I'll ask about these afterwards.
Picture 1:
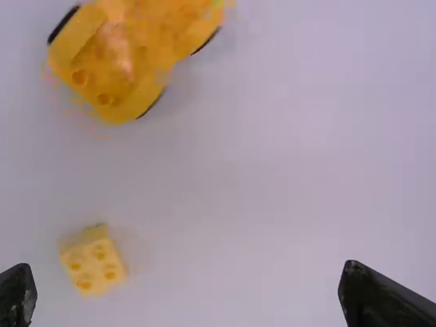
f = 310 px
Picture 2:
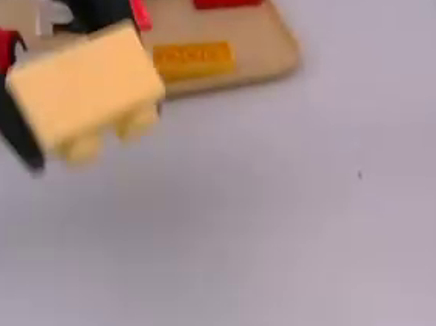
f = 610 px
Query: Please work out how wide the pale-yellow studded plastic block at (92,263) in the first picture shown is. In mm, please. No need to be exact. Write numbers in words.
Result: thirty-four millimetres
